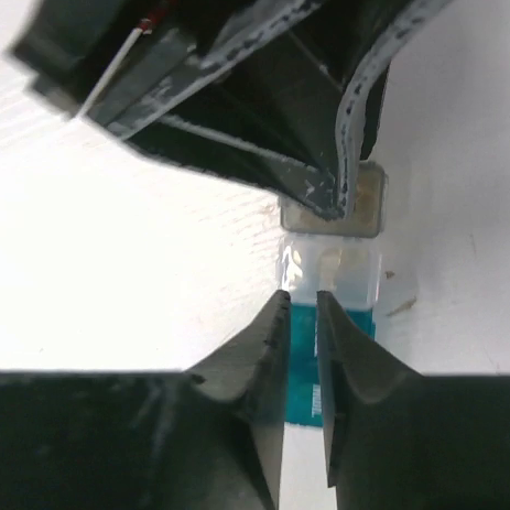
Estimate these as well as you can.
**What's the horizontal offset of the teal-blue box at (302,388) from the tool tip in this view?**
0.1 centimetres to the left

